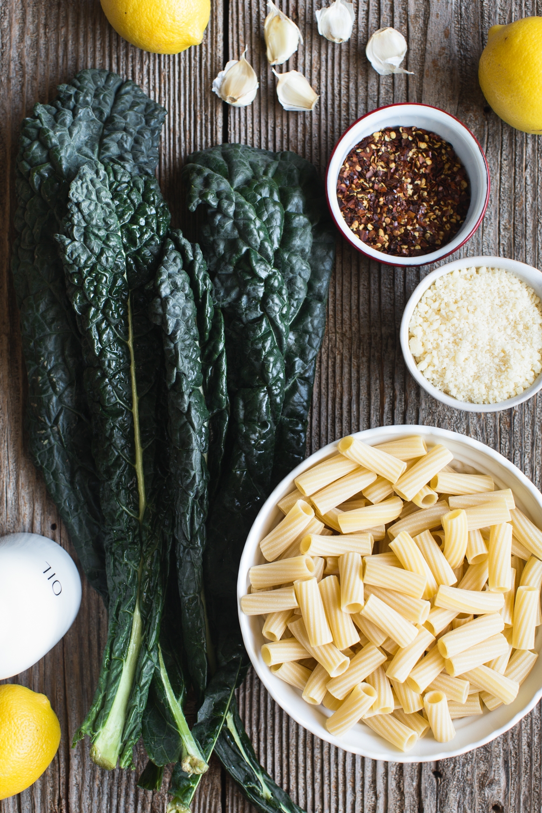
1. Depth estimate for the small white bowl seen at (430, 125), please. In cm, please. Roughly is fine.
51 centimetres, roughly.
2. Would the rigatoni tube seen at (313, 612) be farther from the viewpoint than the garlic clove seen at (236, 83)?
No
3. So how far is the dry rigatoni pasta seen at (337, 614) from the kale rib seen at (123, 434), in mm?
About 172 millimetres.
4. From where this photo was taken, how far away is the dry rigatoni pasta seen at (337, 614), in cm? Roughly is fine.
Somewhere near 45 centimetres.
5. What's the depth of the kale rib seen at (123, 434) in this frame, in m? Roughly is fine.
It's roughly 0.49 metres from the lens.
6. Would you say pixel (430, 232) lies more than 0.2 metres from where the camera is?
Yes
